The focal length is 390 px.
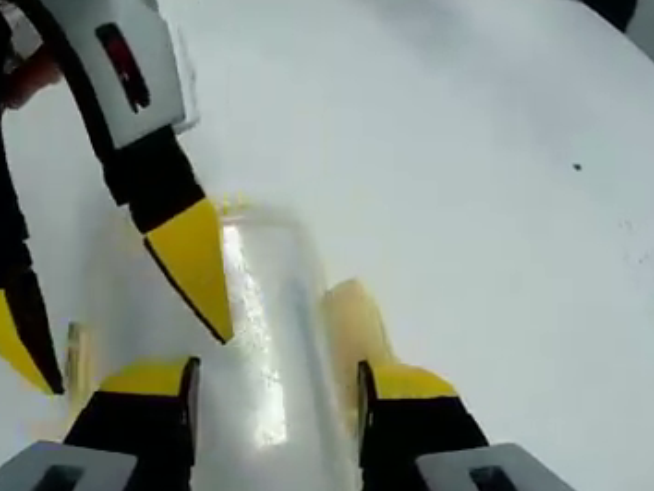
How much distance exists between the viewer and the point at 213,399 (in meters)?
0.20

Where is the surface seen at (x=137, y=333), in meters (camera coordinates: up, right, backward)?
(-0.057, -0.112, -0.215)

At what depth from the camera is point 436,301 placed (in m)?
0.25

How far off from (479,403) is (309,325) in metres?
0.12

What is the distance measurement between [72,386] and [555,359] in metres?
0.31

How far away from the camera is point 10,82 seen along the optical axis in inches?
3.89

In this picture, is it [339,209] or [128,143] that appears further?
[339,209]

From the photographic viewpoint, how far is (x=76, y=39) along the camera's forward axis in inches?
3.02

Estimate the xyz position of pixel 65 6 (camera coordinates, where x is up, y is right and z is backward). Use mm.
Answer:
(62, -68, -72)

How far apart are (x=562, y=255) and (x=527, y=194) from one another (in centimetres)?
6.3

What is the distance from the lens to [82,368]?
19.6 cm

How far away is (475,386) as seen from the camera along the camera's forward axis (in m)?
0.22

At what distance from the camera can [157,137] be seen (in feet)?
0.31

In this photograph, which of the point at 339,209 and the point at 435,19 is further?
the point at 435,19

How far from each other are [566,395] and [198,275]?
251mm

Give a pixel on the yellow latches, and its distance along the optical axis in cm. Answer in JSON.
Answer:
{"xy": [348, 320], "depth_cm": 23.3}

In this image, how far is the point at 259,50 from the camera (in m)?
0.39

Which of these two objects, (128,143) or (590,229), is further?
(590,229)
